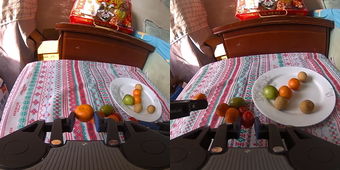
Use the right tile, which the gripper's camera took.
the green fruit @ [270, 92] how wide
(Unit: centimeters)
approx. 3.3 cm
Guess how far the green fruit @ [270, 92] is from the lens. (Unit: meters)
approx. 0.212 m
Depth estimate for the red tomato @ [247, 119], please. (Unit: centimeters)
approx. 13.4 cm
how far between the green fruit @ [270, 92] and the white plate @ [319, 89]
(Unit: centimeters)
approx. 12.9 cm
